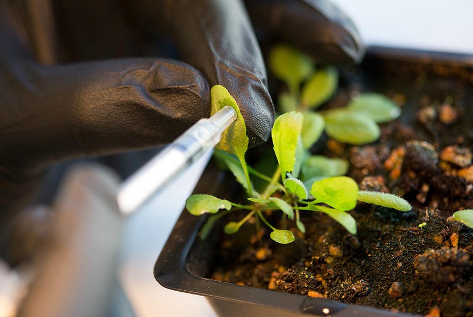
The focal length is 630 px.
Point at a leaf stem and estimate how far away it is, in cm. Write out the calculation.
Position in the image: (246, 174)
Edges: (241, 156), (251, 195)
Size in the image = √((251 - 241)² + (195 - 156)²) = 40 px
True size ≈ 1.1 cm
Depth = focal length · true size / size in the image = 630 · 1.1 / 40 = 17.3 cm
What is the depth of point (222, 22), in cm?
19.0
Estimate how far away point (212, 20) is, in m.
0.192
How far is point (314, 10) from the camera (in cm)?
21.6
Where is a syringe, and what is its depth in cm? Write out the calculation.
Position in the image: (173, 160)
Edges: (118, 205), (233, 109)
Size in the image = √((233 - 118)² + (205 - 109)²) = 150 px
True size ≈ 3.6 cm
Depth = focal length · true size / size in the image = 630 · 3.6 / 150 = 15.1 cm
